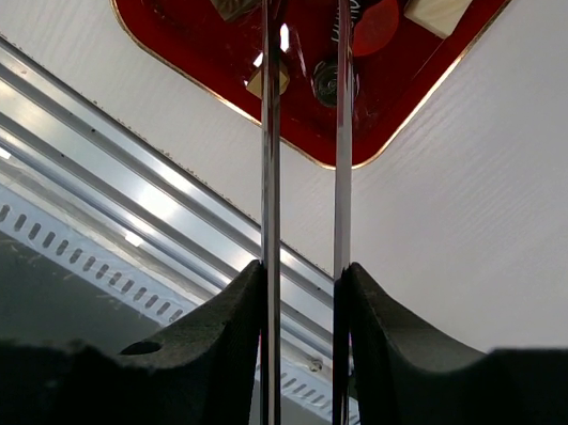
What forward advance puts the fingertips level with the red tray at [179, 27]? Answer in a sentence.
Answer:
The axial distance from the jaws to the red tray at [179, 27] is 0.144 meters.
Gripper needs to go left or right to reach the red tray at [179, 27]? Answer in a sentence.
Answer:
From the hand's current position, the red tray at [179, 27] is to the left.
